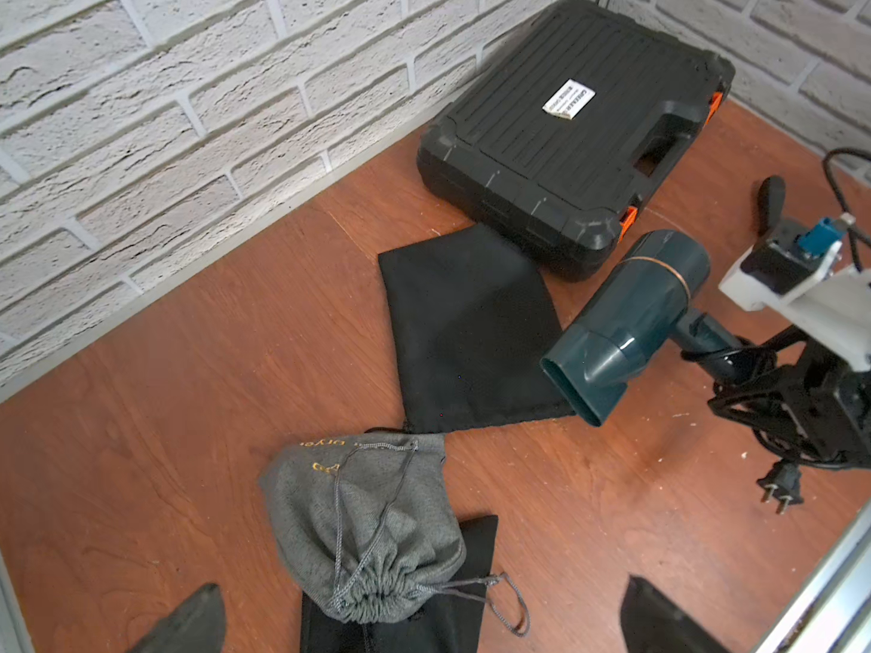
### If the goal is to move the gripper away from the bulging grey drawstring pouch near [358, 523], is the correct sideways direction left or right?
Right.

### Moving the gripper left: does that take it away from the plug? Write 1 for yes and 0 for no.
1

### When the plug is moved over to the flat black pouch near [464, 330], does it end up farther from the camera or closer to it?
Farther.

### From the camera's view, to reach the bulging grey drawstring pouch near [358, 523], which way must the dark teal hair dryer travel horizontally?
Left.

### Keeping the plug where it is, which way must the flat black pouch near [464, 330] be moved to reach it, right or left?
Right.

